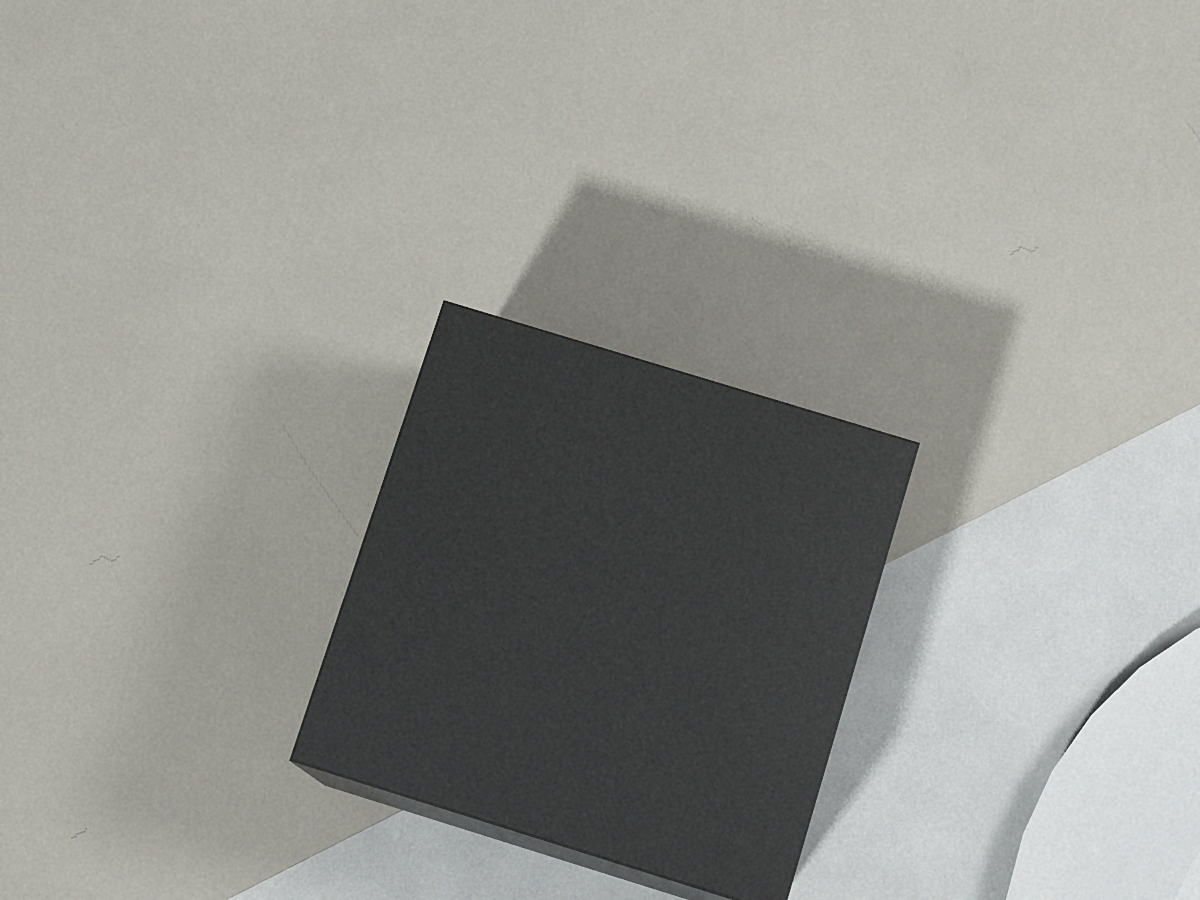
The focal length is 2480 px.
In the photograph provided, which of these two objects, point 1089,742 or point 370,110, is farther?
point 370,110

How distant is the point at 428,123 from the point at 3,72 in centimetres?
13.7

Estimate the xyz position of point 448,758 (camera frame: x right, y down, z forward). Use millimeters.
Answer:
(-40, 82, 659)

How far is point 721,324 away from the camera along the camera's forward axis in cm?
77.4

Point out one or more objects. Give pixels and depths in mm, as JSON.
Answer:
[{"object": "box", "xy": [606, 611], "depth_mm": 667}]

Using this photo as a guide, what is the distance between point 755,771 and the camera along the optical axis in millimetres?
658

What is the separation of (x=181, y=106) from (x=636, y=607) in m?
0.241

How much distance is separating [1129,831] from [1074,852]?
0.060 feet

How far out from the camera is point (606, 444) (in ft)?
2.221

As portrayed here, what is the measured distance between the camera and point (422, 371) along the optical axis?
26.83 inches

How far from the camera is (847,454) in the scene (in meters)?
0.676

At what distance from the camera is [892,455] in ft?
2.218

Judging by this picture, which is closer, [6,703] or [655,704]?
[655,704]

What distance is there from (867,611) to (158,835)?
228 millimetres

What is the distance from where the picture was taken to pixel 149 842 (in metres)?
0.741

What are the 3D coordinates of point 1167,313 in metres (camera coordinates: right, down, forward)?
(0.177, -0.043, 0.774)

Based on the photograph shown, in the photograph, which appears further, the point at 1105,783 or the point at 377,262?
the point at 377,262

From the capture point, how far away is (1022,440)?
2.513 feet
